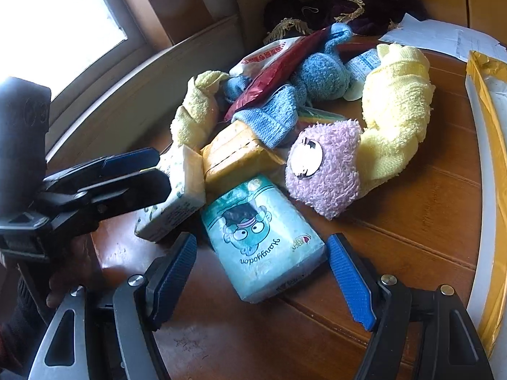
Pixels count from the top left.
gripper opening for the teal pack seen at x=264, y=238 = 0.06m
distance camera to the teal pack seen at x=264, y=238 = 0.12m
